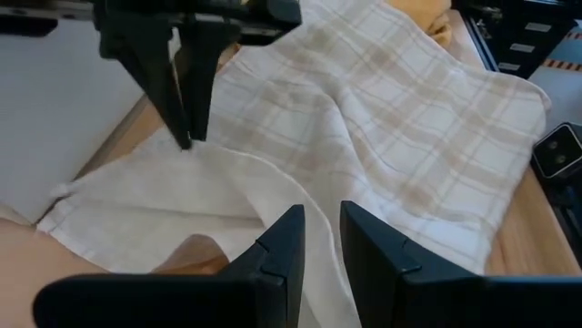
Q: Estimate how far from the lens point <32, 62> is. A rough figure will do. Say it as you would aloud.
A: Eight inches
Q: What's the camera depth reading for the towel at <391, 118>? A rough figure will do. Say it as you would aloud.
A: Thirteen inches
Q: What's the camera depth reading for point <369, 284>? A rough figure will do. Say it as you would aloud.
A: Three inches
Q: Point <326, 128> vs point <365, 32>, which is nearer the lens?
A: Point <326, 128>
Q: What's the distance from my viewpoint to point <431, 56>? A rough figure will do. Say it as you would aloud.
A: Sixteen inches
